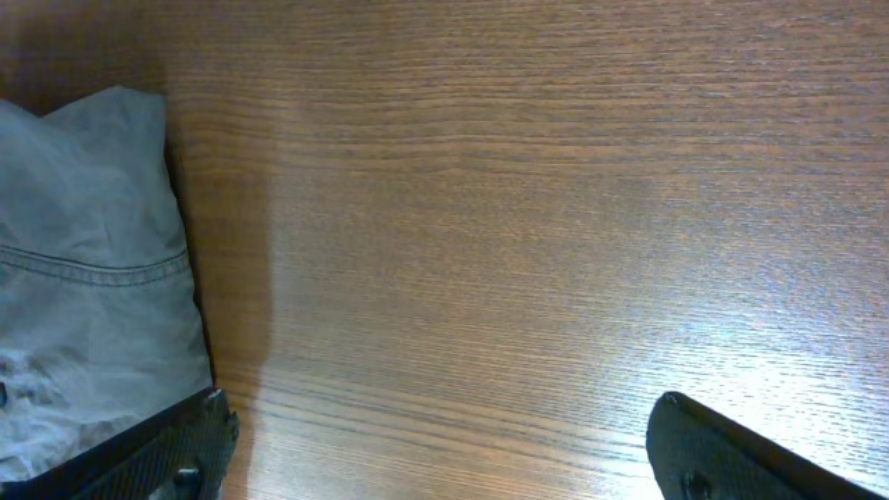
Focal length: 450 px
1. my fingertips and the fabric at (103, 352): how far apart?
around 252 mm
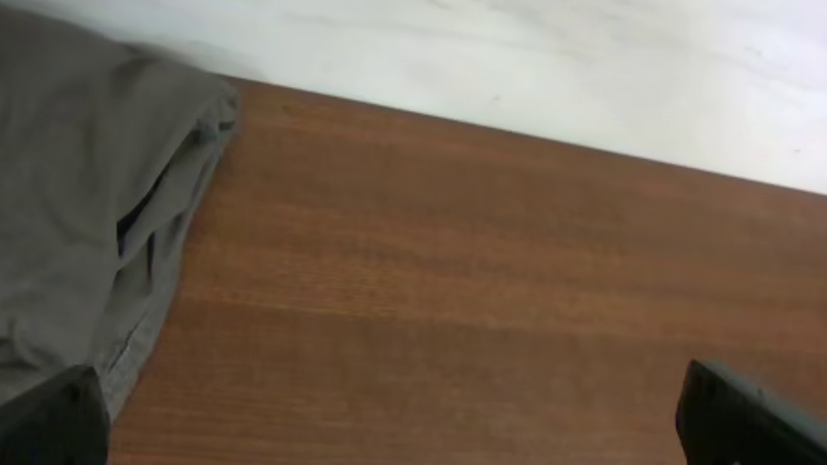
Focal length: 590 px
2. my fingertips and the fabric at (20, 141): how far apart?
around 256 mm
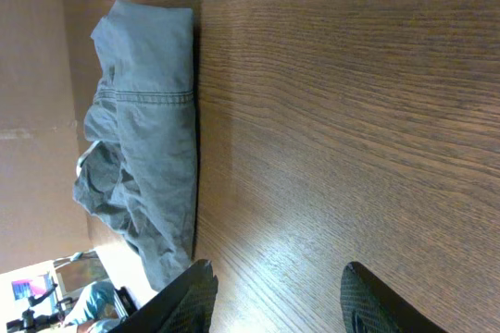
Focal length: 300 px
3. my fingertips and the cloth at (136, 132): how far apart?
around 267 mm
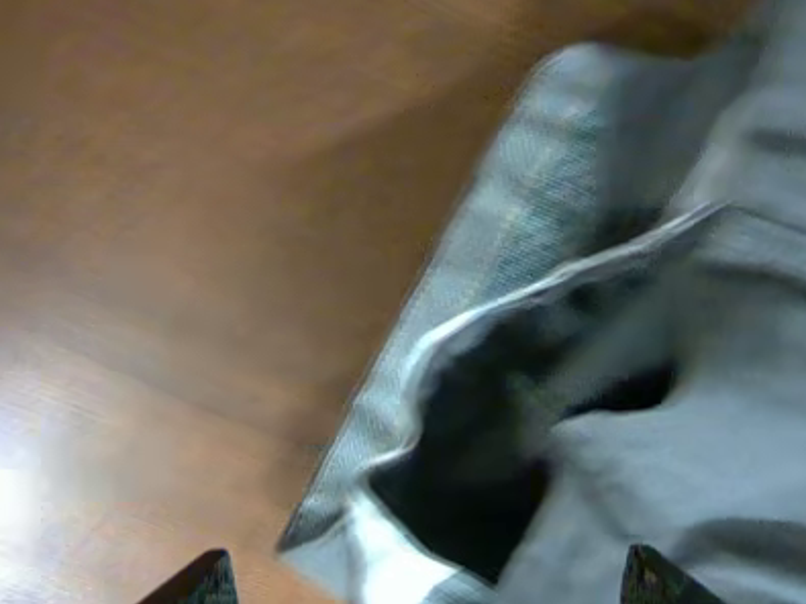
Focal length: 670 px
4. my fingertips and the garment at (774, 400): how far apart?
around 138 mm
